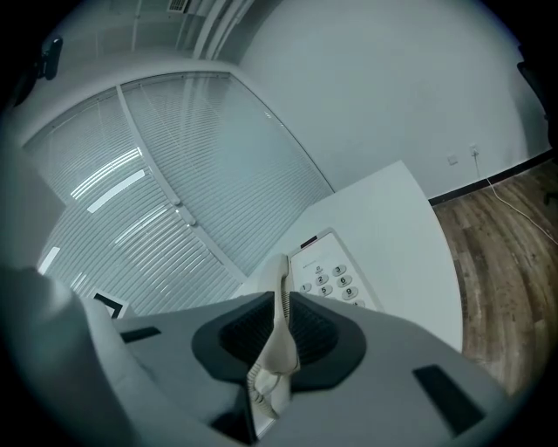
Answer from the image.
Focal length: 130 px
<question>Given pixel (395, 226) and pixel (245, 141), return the one farther from the camera. Answer in JSON.</question>
<answer>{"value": "pixel (245, 141)"}</answer>
<question>How far is pixel (323, 194) from where the picture was taken? (in centimeters) Answer in JSON.</question>
<answer>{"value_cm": 108.1}</answer>
<question>please estimate depth for pixel (226, 285)
(in centimeters) Answer in JSON.</question>
<answer>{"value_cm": 49.2}</answer>
<question>Could you tell me how far apart pixel (245, 141) and pixel (261, 225) really are? (in centimeters) Answer in JSON.</question>
<answer>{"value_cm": 57.5}</answer>
<question>What's the length of the vector from pixel (320, 119) to pixel (336, 223)? (in centimeters) Answer in JSON.</question>
<answer>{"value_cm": 97.2}</answer>
<question>closer one? pixel (336, 223) / pixel (320, 119)
Answer in JSON.</question>
<answer>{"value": "pixel (336, 223)"}</answer>
